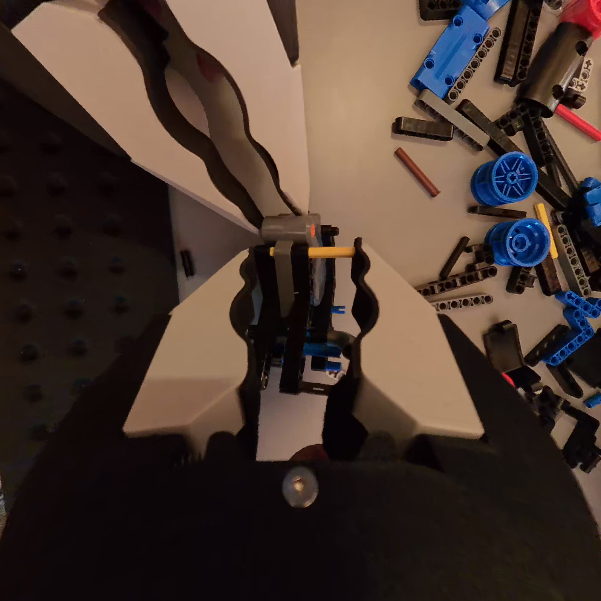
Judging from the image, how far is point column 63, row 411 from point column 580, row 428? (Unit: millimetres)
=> 333 millimetres
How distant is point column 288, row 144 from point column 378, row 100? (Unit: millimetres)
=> 116 millimetres
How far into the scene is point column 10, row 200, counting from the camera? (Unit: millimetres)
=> 151 millimetres
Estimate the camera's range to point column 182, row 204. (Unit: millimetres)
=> 179 millimetres
